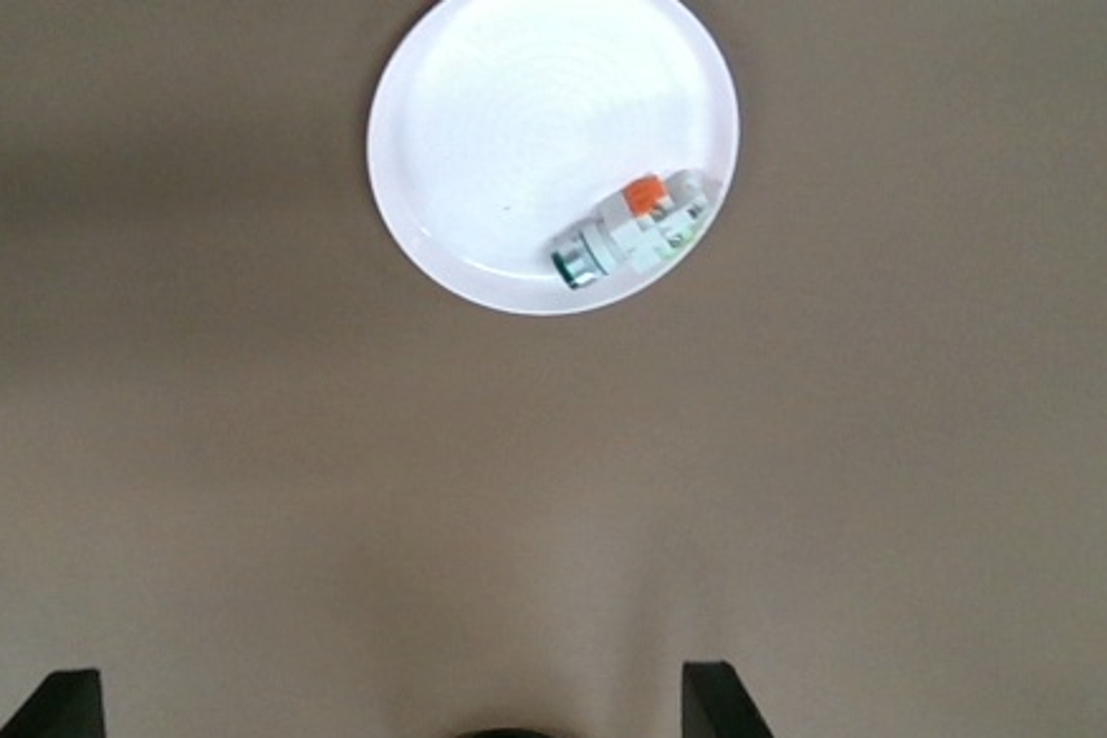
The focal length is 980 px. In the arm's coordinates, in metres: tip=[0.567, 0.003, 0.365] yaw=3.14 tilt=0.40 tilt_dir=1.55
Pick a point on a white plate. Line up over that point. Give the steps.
White plate: pixel (557, 82)
Spot straight below the gripper: (433, 82)
Offset right in the image: about 0.062 m
Offset up in the image: about -0.001 m
Image right, in the arm's axes = (cos(yaw), sin(yaw)) = (cos(3.14), sin(3.14)) = (-1.000, 0.002)
Image up, in the arm's axes = (-sin(yaw), cos(yaw)) = (-0.002, -1.000)
Move = offset right * image right + offset up * image up = 0.062 * (-1.000, 0.002) + (-0.001) * (-0.002, -1.000) = (-0.062, 0.001) m
Target = tip + move = (0.567, 0.003) + (-0.062, 0.001) = (0.505, 0.004) m
Distance to move = sqrt((-0.062)^2 + 0.001^2) = 0.062 m
Lined up already (within 0.02 m)? 0.062 >= 0.02, so no
